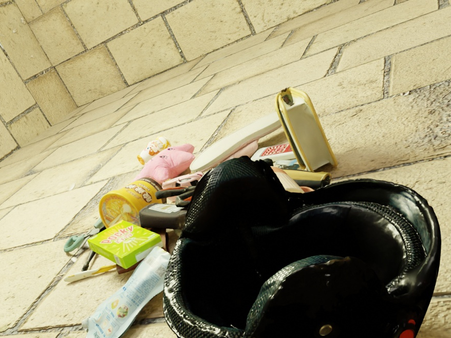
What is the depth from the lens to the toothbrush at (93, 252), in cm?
107.3
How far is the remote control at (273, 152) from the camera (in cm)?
107.0
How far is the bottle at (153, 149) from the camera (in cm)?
145.7
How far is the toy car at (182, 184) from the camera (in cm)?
109.3
